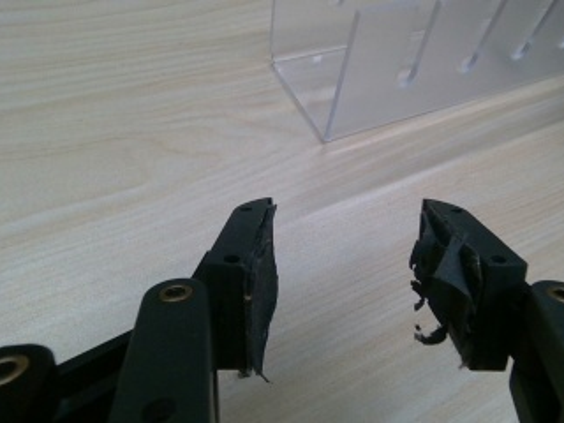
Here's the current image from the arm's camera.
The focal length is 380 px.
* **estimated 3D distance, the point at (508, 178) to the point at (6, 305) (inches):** 8.8
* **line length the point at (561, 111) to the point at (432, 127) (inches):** 3.7
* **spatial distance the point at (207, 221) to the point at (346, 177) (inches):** 2.7
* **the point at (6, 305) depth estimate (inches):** 5.5
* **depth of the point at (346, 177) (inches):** 7.1
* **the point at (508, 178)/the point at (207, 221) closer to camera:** point at (207, 221)
